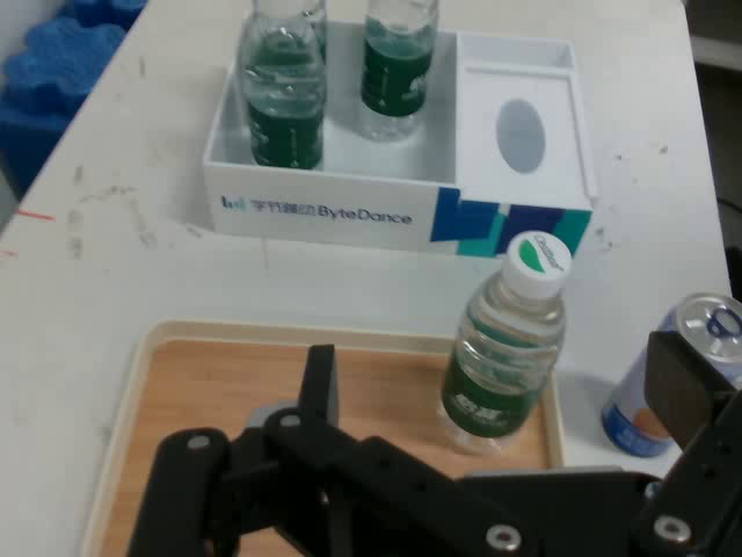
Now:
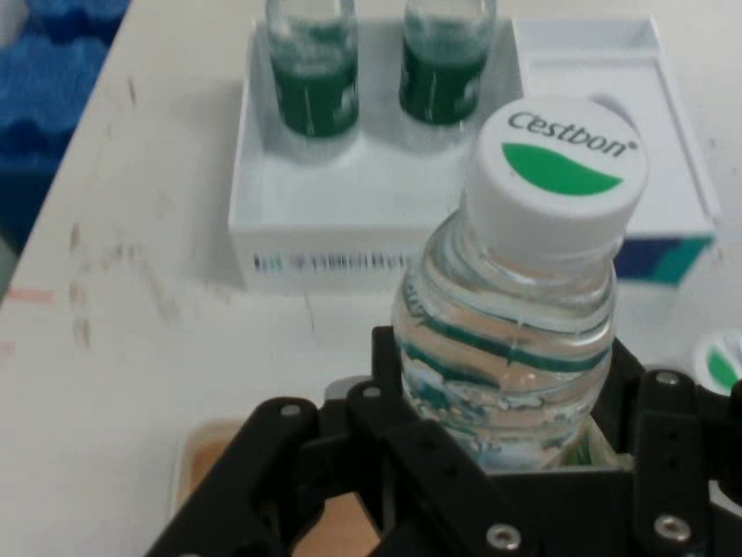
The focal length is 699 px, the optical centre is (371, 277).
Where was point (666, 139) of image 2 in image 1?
[565, 138]
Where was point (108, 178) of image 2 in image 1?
[112, 133]
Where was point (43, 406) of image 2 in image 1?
[36, 300]
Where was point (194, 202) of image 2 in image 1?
[181, 158]
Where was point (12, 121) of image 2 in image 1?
[37, 84]
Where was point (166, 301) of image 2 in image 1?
[147, 231]
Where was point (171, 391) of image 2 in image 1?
[142, 299]
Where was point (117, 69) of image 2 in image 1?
[131, 49]
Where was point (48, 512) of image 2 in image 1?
[30, 377]
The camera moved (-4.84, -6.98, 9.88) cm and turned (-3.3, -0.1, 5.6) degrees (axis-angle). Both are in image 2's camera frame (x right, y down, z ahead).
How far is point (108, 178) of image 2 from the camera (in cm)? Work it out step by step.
Match in image 1: (112, 133)
Lens distortion: small
Corrected for the turn = (112, 133) rotated by (3.3, 0.1, -5.6) degrees = (95, 117)
Shift in y = 117 - 178 = -61 px
Pixels from centre = 117 - 277 = -160 px
Depth = (focal length * move down - pixels from centre * move ahead) / shift = (699 * (-6.98) - (-160) * 9.88) / (-61) = (-4879.02 - (-1580.8)) / (-61) = -3298.22 / (-61) = 54.1 cm
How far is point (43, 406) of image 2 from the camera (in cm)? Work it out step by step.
Match in image 1: (36, 300)
Lens distortion: small
Corrected for the turn = (36, 300) rotated by (3.3, 0.1, -5.6) degrees = (40, 292)
Shift in y = 292 - 406 = -114 px
Pixels from centre = 292 - 277 = 15 px
Depth = (focal length * move down - pixels from centre * move ahead) / shift = (699 * (-6.98) - 15 * 9.88) / (-114) = (-4879.02 - 148.2) / (-114) = -5027.22 / (-114) = 44.1 cm
